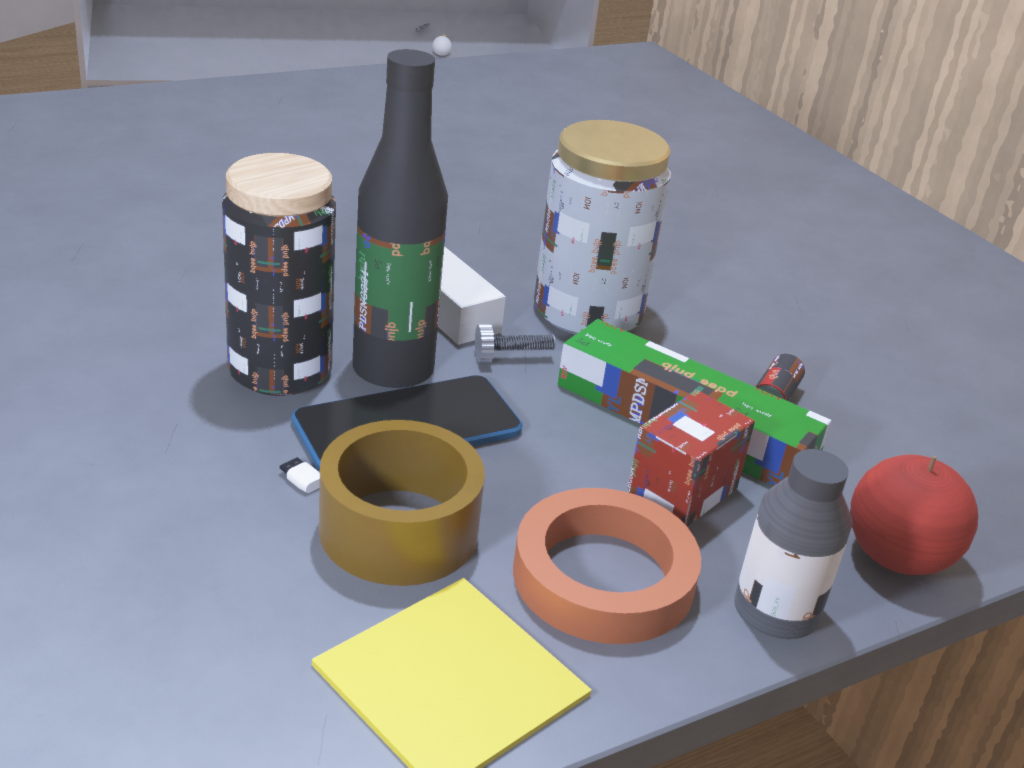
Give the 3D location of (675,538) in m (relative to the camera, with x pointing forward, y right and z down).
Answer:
(0.723, 0.097, 0.092)

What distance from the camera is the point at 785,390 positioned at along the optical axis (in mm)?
874

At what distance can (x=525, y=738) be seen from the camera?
24.31 inches

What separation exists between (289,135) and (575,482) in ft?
1.911

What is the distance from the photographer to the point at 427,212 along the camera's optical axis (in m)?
0.794

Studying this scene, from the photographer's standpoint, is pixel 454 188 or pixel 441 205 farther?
pixel 454 188

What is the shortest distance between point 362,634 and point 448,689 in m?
0.059

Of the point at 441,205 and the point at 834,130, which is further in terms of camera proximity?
the point at 834,130

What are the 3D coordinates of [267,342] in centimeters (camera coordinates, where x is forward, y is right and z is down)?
(81.1, -16.3, -2.8)

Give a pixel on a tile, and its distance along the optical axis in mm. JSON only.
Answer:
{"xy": [450, 680], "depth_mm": 639}

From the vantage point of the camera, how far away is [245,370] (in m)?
0.829

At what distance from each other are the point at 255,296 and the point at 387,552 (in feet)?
0.688

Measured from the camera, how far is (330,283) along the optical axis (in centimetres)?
81.6

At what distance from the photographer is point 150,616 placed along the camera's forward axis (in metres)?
0.661

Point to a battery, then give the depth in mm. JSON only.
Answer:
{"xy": [782, 376], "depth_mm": 882}

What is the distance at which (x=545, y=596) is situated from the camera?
2.230 ft

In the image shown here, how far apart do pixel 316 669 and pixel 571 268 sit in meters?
0.393

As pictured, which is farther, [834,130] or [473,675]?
[834,130]

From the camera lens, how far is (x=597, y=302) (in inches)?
36.44
